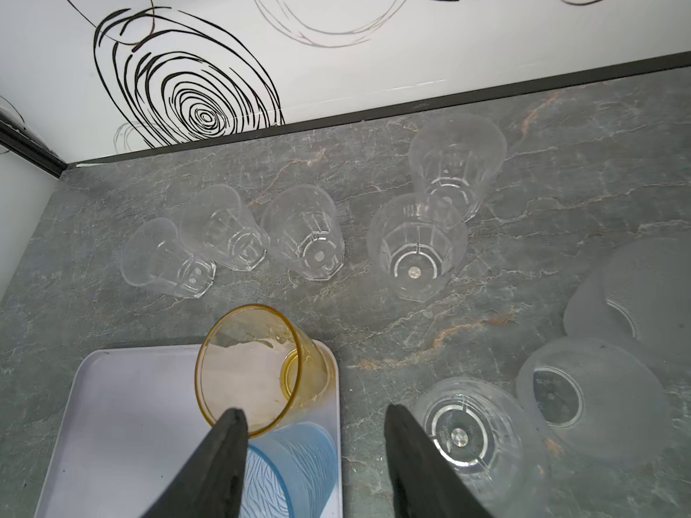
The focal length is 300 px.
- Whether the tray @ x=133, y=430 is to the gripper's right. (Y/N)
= N
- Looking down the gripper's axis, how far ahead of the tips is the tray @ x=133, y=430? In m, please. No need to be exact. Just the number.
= 0.18
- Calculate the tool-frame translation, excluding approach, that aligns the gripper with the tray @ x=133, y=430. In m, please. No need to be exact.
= 0.22 to the left / 0.27 down
